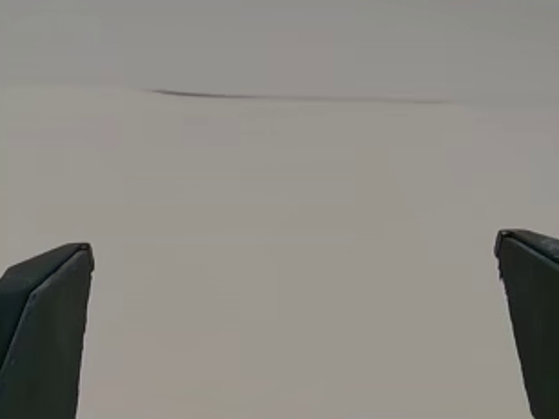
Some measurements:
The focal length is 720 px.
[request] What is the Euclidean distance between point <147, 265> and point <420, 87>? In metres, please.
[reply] Around 0.257 m.
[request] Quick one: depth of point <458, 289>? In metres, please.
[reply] It's about 0.280 m away.
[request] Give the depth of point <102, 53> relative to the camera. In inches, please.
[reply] Somewhere near 19.7 in.
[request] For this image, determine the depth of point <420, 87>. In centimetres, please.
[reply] Roughly 47.1 cm from the viewpoint.
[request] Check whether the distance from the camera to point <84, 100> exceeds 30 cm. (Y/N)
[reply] Y
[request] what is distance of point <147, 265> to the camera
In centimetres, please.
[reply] Looks like 28.3 cm.
